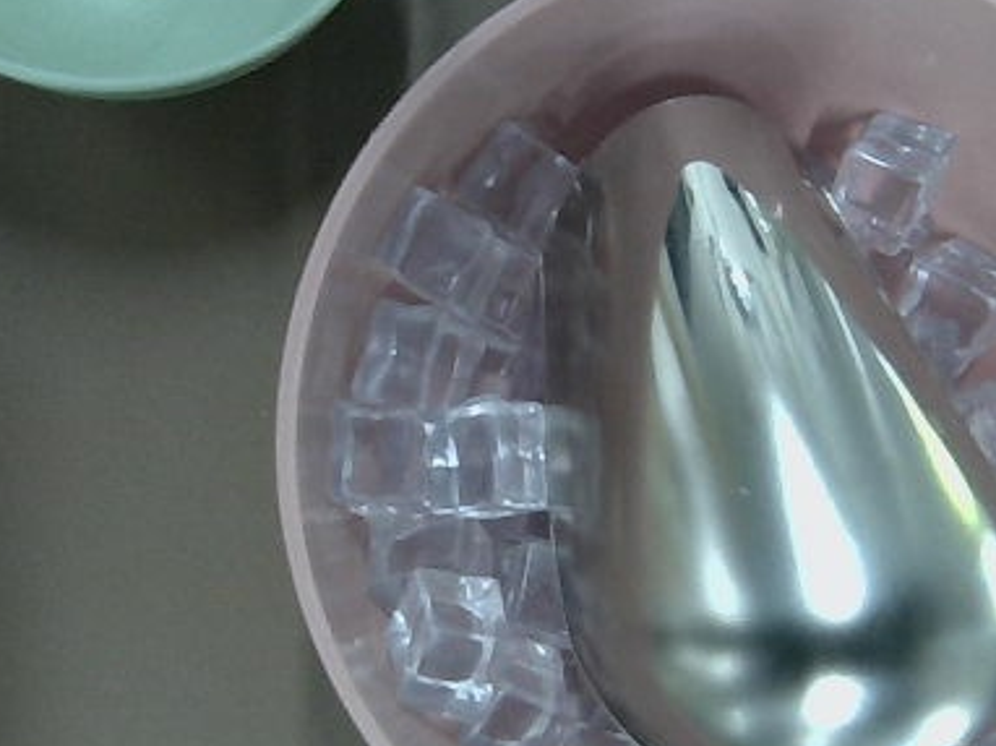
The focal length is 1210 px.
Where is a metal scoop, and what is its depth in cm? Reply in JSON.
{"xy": [791, 551], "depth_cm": 23.1}
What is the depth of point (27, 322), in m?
0.31
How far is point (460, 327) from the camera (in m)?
0.27
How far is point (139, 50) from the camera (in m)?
0.30
